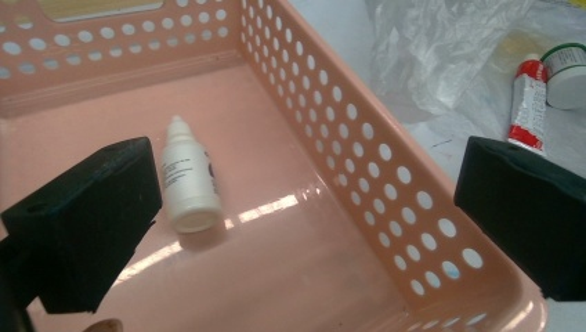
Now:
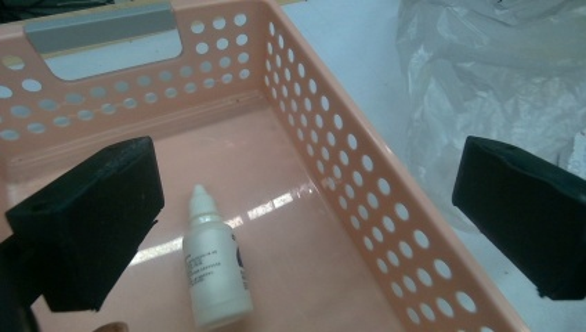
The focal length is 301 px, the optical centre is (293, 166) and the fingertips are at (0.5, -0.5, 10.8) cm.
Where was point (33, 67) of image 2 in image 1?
[25, 2]
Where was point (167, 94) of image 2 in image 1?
[151, 46]
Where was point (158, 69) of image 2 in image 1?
[141, 18]
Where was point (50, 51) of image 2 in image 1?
out of view
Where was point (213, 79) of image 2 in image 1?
[194, 34]
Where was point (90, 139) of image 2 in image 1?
[78, 84]
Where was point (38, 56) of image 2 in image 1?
out of view
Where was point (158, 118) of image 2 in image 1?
[142, 69]
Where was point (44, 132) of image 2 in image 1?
[34, 73]
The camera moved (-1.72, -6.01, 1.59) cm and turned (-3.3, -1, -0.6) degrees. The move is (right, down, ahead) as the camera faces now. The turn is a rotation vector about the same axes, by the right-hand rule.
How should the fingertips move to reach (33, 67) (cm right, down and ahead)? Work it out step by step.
Same point in image 1: (25, 2)
Lens distortion: small
With the camera's turn undone = (25, 2) rotated by (3.3, 1, 0.6) degrees = (27, -21)
Parallax in y = -21 - 67 = -88 px
Pixels from centre = -21 - 166 = -187 px
Depth = (focal length * move down - pixels from centre * move ahead) / parallax = (301 * (-6.01) - (-187) * 1.59) / (-88) = (-1809.01 - (-297.33)) / (-88) = -1511.68 / (-88) = 17.2 cm
Right of the camera = (x - centre x) * depth / focal length = (33 - 293) * 17.2 / 301 = -14.9 cm
Down from the camera = (y - centre y) * depth / focal length = (67 - 166) * 17.2 / 301 = -5.7 cm
From the fingertips = (right, down, depth) - fingertips = (-14.9, -5.7, 17.2) - (0.5, -0.5, 10.8) = (-15.4, -5.2, 6.4) cm
Between the fingers? no
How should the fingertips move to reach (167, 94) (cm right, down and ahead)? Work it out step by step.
Same point in image 1: (151, 46)
Lens distortion: small
With the camera's turn undone = (151, 46) rotated by (3.3, 1, 0.6) degrees = (155, 25)
Parallax in y = 25 - 94 = -69 px
Pixels from centre = 25 - 166 = -141 px
Depth = (focal length * move down - pixels from centre * move ahead) / parallax = (301 * (-6.01) - (-141) * 1.59) / (-69) = (-1809.01 - (-224.19)) / (-69) = -1584.82 / (-69) = 23.0 cm
Right of the camera = (x - centre x) * depth / focal length = (167 - 293) * 23.0 / 301 = -9.6 cm
Down from the camera = (y - centre y) * depth / focal length = (94 - 166) * 23.0 / 301 = -5.5 cm
From the fingertips = (right, down, depth) - fingertips = (-9.6, -5.5, 23.0) - (0.5, -0.5, 10.8) = (-10.1, -5.0, 12.2) cm
Between the fingers? no
